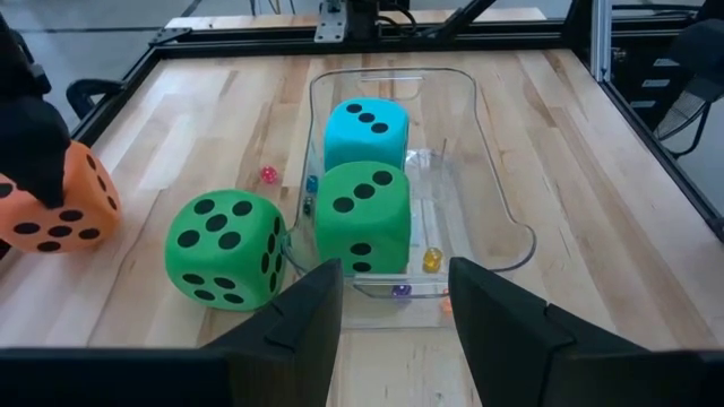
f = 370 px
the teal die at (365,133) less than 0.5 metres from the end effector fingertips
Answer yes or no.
Yes
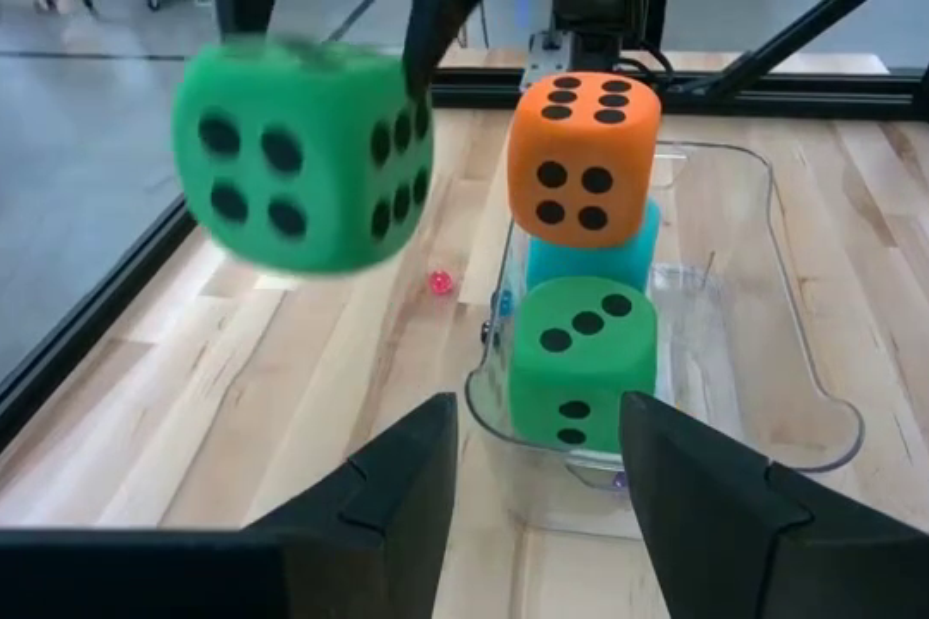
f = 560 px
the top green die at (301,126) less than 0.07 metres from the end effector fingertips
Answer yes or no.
No
